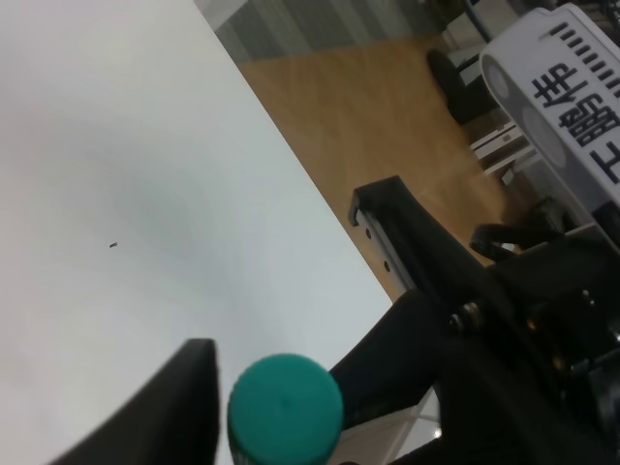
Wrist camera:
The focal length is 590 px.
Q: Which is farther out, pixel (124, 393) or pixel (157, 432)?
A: pixel (124, 393)
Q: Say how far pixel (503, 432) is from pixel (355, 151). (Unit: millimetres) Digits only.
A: 2110
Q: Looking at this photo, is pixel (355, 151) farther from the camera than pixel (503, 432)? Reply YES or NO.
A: YES
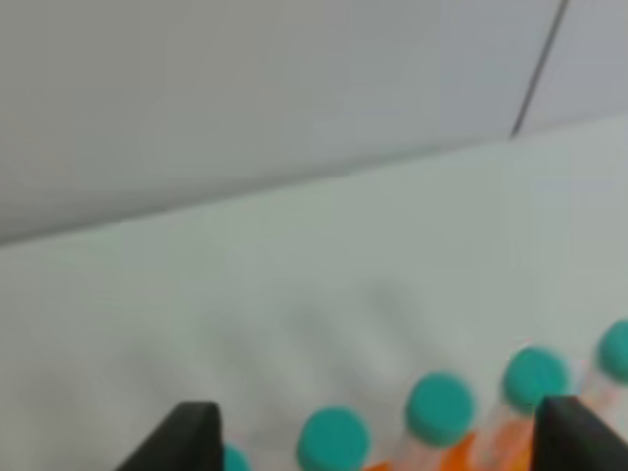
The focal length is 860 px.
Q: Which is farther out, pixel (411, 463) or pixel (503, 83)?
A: pixel (503, 83)
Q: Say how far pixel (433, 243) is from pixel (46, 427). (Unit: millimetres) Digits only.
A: 209
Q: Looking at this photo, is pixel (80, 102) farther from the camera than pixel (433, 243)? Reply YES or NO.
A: NO
